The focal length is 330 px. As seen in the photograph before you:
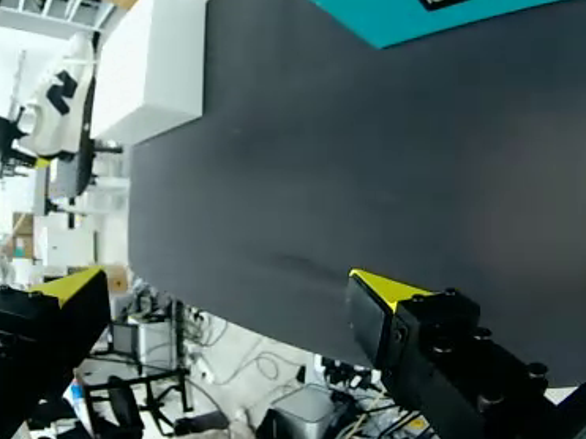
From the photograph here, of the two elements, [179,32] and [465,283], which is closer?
[465,283]

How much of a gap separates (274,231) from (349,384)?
0.83m

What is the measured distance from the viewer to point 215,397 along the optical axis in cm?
190.3

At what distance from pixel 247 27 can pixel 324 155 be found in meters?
0.32

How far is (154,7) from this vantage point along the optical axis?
0.54 meters

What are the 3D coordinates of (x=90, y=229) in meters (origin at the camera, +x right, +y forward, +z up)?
(-2.352, 3.443, -0.202)

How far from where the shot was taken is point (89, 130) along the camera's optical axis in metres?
1.49

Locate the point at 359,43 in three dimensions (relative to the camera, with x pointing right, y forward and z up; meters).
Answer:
(0.100, 0.407, 0.234)

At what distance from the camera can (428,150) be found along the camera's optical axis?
0.36m

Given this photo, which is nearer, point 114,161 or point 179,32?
point 179,32

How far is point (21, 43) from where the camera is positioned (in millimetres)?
3074

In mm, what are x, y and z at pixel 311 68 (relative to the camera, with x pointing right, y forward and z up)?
(34, 463, 221)

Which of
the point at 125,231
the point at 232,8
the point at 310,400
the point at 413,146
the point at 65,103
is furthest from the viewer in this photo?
the point at 125,231

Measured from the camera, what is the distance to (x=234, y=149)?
584mm

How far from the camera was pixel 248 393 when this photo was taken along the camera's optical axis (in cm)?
170.1

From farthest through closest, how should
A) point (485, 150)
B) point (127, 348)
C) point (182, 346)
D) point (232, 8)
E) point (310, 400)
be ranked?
point (182, 346) → point (127, 348) → point (310, 400) → point (232, 8) → point (485, 150)

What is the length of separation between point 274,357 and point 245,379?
11.82 inches

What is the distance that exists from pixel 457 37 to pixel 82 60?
663 mm

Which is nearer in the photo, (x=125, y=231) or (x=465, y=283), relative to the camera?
(x=465, y=283)

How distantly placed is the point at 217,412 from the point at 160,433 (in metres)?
0.86

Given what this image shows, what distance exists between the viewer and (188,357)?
2.06m

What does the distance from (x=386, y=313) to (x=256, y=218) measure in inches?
18.31

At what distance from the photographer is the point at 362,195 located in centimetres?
41.9
